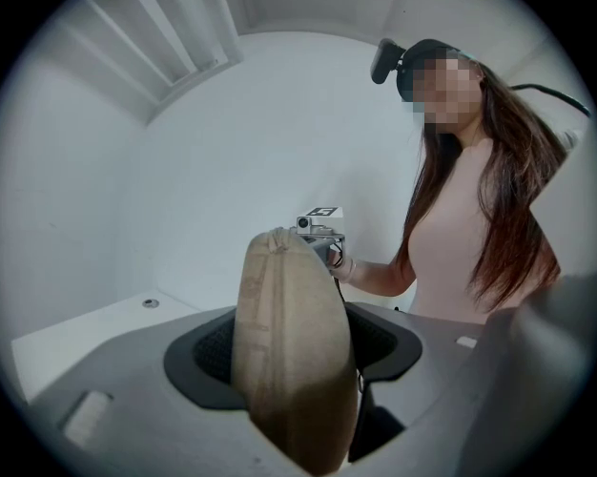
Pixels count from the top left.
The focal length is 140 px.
For the log: distance between point (403, 175) and point (194, 242)? Report lengths in centimeters. Tell me briefly. About 86.4 cm apart.
Say the depth of point (288, 240). Report lengths in centimeters. Tell me briefly. It's 10.2 cm away.
Estimate the real-world distance between point (345, 322) and point (288, 240). Report lengths in centimeters. Tell me briefly. Somewhere around 6.9 cm.
How far off is point (403, 175) from whoever took this picture? Report lengths in centimeters. Tell me briefly. Approximately 47.2 cm.
In this image, which is closer: point (211, 152) or point (345, 322)? Tell me briefly. Should be point (345, 322).
In this photo, does point (395, 120) lie less than 90 cm from the point the shot was taken from? yes
What's the z-distance of point (216, 300) from the camera? Report lengths in centimeters. Tell me briefly. Close to 45.4 cm.
